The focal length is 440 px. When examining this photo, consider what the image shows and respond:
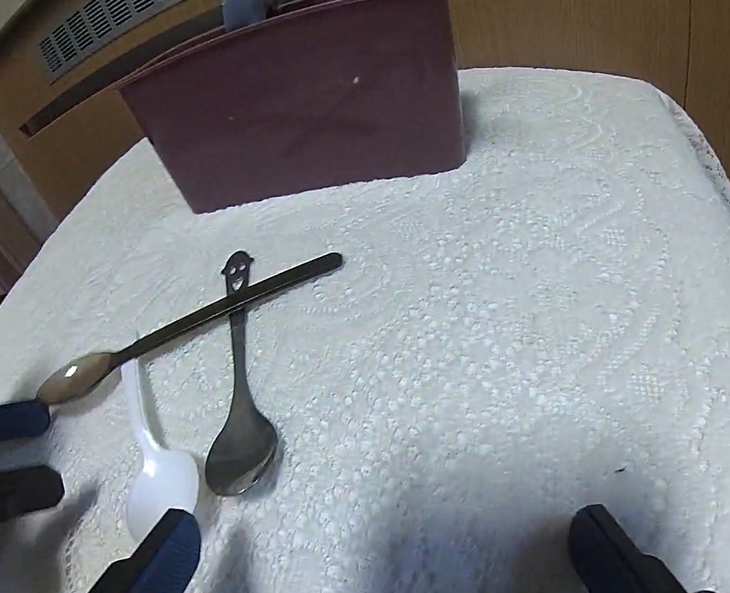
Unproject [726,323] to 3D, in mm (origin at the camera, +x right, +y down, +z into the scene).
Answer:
(134, 2, 124)

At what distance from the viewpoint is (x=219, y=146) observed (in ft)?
0.761

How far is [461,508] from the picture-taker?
10.7cm

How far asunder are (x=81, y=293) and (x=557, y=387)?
284mm

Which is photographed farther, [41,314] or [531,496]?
[41,314]

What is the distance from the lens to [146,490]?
0.431ft

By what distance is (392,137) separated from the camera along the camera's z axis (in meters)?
0.219

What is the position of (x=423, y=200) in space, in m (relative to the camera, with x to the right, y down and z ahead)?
(0.028, -0.048, 0.213)

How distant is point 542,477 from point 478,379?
38 mm

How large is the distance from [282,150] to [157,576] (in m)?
0.210

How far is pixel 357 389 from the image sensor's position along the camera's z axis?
0.474 ft

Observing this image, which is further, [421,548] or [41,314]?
[41,314]

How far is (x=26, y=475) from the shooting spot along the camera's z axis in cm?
11.4

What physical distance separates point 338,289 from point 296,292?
0.76 inches

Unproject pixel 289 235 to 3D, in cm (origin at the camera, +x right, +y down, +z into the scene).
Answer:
(-3.8, -3.1, 22.0)

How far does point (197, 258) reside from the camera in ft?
0.759

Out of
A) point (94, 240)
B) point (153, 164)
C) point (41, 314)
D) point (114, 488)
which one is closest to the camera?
point (114, 488)

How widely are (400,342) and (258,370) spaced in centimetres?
5.5

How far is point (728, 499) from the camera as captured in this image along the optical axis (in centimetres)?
8.4

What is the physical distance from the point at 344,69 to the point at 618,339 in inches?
6.61

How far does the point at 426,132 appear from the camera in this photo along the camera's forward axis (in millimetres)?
215

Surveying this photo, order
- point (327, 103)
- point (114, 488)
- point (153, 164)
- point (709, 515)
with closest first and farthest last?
point (709, 515) → point (114, 488) → point (327, 103) → point (153, 164)

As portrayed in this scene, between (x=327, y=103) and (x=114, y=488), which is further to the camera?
(x=327, y=103)
